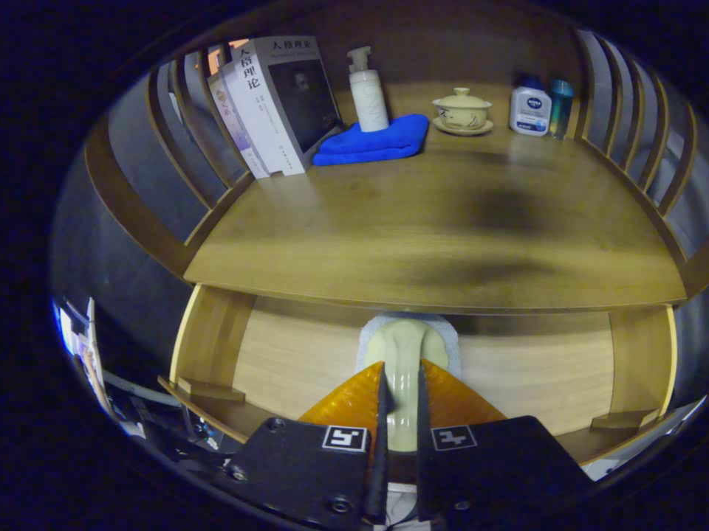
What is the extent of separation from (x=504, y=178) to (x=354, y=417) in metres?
0.250

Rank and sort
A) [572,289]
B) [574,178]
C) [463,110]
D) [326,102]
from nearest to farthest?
[572,289] < [574,178] < [463,110] < [326,102]

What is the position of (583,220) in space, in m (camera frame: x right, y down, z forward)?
(0.192, -0.048, 0.129)

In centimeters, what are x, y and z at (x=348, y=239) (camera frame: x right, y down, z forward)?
(-0.5, -2.3, 18.6)

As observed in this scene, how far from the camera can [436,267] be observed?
0.147 m

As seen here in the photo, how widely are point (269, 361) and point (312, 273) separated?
18.6cm

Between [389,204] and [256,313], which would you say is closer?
[389,204]

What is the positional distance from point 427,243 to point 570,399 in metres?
0.248

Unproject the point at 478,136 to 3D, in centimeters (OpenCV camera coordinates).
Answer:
(16.6, -21.9, 25.8)

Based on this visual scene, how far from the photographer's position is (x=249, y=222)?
0.252 meters

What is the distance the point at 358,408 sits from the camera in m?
0.086

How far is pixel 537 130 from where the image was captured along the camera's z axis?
0.222 meters

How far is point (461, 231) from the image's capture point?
0.160 m

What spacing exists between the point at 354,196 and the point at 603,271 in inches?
9.07

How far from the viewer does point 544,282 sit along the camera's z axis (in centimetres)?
11.5

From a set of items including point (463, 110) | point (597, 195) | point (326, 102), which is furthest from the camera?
point (326, 102)

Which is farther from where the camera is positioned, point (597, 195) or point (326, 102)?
point (326, 102)

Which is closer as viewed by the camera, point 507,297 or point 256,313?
point 507,297

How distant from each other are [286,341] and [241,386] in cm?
11.4

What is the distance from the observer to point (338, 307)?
290mm

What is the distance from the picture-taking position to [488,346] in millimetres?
203

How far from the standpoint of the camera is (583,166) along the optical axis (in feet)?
0.557

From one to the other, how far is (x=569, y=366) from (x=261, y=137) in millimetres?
481
